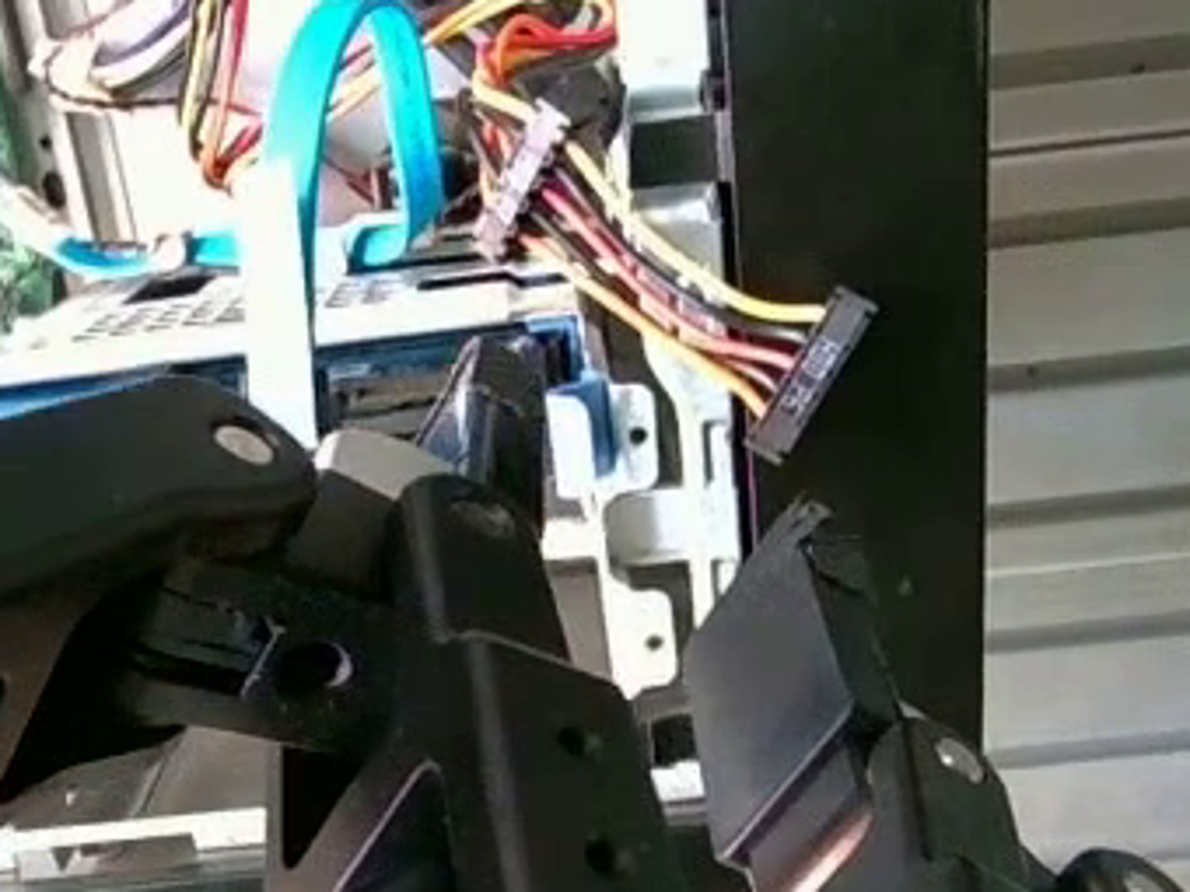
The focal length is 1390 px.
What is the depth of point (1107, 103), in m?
0.353
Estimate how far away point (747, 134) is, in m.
0.188
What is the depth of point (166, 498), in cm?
9.9
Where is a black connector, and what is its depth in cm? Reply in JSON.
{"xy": [775, 439], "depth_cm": 18.9}
